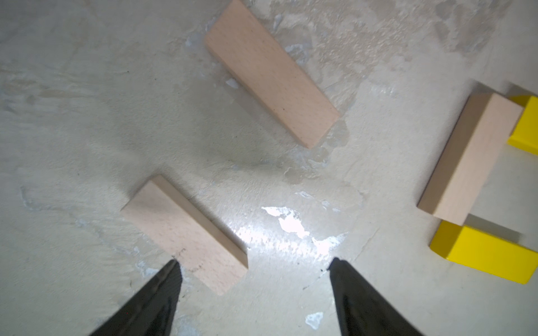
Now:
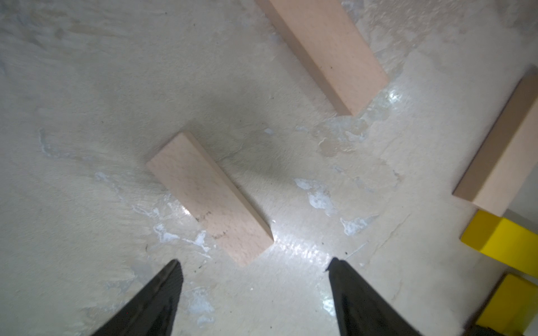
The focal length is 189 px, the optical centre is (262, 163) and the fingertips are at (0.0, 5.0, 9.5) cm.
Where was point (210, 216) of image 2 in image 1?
[185, 253]
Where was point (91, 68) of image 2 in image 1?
[63, 127]
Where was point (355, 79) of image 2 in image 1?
[307, 116]
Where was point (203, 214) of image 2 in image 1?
[178, 251]
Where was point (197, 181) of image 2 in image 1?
[169, 222]
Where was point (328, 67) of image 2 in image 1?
[280, 109]
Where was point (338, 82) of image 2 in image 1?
[291, 121]
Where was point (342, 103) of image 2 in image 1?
[298, 138]
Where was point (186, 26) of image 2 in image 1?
[148, 81]
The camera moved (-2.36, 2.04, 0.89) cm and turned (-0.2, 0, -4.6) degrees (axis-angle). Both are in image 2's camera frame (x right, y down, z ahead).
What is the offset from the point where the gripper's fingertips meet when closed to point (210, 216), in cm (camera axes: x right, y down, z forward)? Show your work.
Match in image 1: (185, 253)
Lens distortion: small
Corrected for the turn = (185, 253) rotated by (0.2, 0, 4.6) degrees = (178, 246)
Shift in x = 178 − 210 = -32 px
Pixels from centre = 178 − 262 = -84 px
Depth = (focal length × move right − pixels from centre × move ahead) ÷ shift = (189 × (-2.36) − (-84) × 0.89) ÷ (-32) = (-446.04 − (-74.76)) ÷ (-32) = -371.28 ÷ (-32) = 11.6 cm
Right of the camera ≈ -3.2 cm
Down from the camera ≈ 3.1 cm
Offset = (right, down, depth) − fingertips = (-3.2, 3.1, 11.6) − (0.0, 5.0, 9.5) = (-3.2, -1.9, 2.1) cm
Between the fingers? no
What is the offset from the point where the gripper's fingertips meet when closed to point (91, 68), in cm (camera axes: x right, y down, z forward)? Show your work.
Match in image 1: (63, 127)
Lens distortion: small
Corrected for the turn = (63, 127) rotated by (0.2, 0, 4.6) degrees = (66, 110)
Shift in y = 110 − 68 = 42 px
Pixels from centre = 110 − 163 = -53 px
Depth = (focal length × move down − pixels from centre × move ahead) ÷ shift = (189 × 2.04 − (-53) × 0.89) ÷ 42 = (385.56 − (-47.17)) ÷ 42 = 432.73 ÷ 42 = 10.3 cm
Right of the camera ≈ -9.4 cm
Down from the camera ≈ -4.9 cm
Offset = (right, down, depth) − fingertips = (-9.4, -4.9, 10.3) − (0.0, 5.0, 9.5) = (-9.4, -9.9, 0.8) cm
Between the fingers? no
